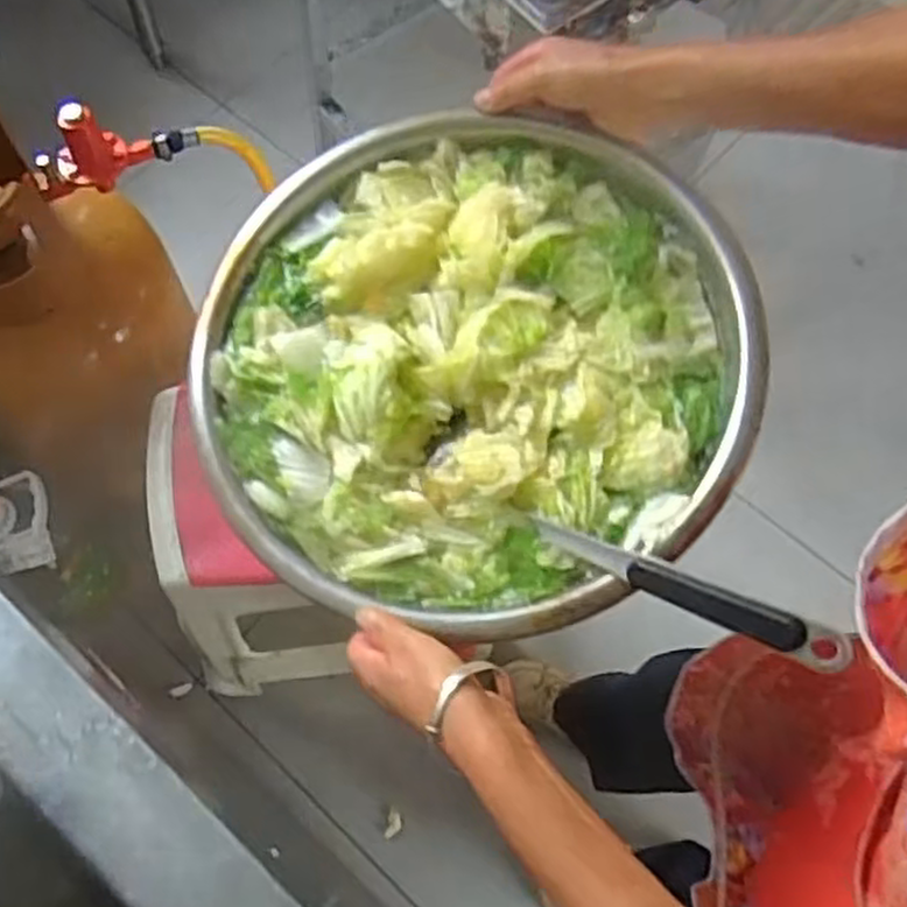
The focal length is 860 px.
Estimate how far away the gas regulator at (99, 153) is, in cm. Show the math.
Edges: (38, 153), (178, 152)
Real size ≈ 14.2 cm
Apparent size = √((178 − 38)² + (153 − 152)²) = 140 px
Distance from the camera = focal length × real size / apparent size = 860 × 14.2 / 140 = 87.2 cm
